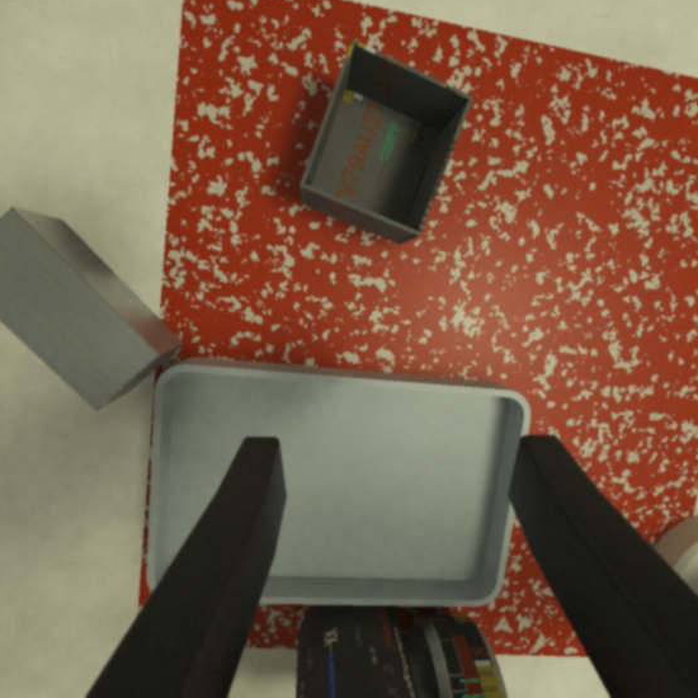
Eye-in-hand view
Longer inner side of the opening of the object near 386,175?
6.3 centimetres.
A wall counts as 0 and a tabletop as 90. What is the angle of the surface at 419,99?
0 deg.
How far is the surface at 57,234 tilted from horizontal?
90 deg.
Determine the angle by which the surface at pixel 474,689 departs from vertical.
34 deg.
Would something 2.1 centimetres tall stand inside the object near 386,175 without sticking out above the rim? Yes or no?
Yes.
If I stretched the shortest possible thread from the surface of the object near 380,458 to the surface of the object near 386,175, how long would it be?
7.5 centimetres.
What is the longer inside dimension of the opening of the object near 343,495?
19.8 centimetres.
